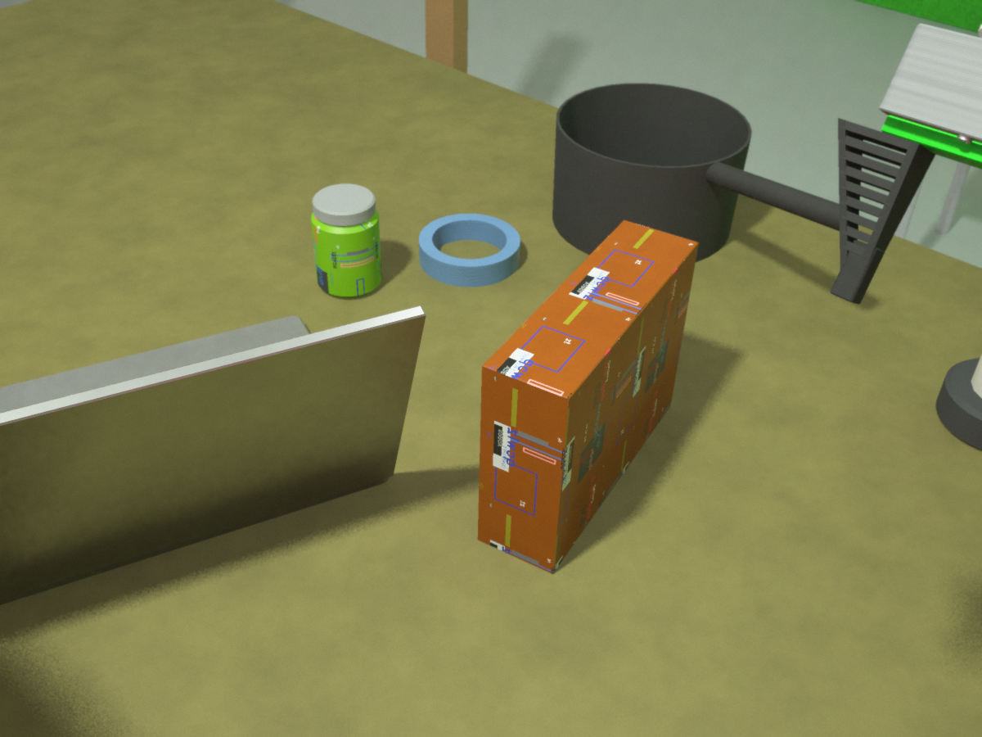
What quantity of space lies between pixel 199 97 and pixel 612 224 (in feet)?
2.078

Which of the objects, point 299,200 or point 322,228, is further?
point 299,200

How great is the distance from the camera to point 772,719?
2.153 ft

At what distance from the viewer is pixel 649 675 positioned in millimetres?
680

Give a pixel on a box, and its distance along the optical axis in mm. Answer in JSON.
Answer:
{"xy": [580, 392], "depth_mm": 659}

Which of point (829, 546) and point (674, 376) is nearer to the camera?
point (829, 546)

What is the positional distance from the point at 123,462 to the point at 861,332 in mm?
681

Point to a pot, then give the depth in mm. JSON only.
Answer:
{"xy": [655, 190], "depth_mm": 1009}

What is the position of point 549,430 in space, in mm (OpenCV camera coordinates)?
(37, 40, 667)

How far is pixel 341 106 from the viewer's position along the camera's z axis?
1.352m

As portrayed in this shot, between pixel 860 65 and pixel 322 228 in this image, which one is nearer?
pixel 322 228

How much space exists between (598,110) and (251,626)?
2.299 ft

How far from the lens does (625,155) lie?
3.926 feet

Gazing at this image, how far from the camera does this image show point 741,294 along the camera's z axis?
3.387ft

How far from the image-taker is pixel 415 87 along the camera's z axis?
1.406 meters

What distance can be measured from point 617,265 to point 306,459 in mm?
264

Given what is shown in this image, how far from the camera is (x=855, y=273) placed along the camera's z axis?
0.371 m

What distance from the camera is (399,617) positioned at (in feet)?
2.333

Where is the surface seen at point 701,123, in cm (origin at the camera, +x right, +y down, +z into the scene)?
(23.2, -27.0, 114.6)
